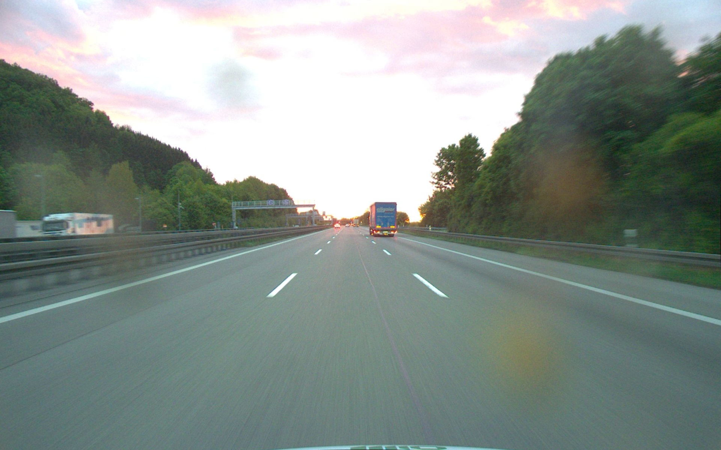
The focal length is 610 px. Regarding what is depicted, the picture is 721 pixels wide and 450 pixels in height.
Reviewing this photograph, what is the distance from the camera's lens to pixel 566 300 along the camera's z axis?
12.6 meters

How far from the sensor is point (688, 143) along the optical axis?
24336 millimetres

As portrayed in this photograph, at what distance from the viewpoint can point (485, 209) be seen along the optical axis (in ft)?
198

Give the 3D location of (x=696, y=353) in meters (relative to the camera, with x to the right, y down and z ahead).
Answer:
(4.03, 1.55, 7.41)

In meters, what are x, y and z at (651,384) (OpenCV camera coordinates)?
(2.84, 1.55, 6.03)

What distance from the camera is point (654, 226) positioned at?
27.4m

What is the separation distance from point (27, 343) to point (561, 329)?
760cm

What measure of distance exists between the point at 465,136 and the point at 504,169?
72.1ft

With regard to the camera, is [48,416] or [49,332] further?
[49,332]

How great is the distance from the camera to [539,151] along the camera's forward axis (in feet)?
114

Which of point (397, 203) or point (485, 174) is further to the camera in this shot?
point (397, 203)

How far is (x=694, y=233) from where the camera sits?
23.5m

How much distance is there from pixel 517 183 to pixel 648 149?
62.1 ft

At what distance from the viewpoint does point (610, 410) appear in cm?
517

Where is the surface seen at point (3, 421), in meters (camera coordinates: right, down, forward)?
(-2.95, 1.55, 4.93)

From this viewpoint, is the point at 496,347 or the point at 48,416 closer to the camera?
the point at 48,416

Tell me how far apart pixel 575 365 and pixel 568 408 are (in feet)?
5.94

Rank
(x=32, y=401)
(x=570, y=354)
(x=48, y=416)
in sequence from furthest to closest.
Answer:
(x=570, y=354) → (x=32, y=401) → (x=48, y=416)

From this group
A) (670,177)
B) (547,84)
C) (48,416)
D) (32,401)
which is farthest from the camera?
(547,84)

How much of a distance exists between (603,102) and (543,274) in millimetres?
16376

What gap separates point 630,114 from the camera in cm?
3188

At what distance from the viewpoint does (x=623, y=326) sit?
9378 mm

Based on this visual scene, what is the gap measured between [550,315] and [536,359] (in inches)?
139
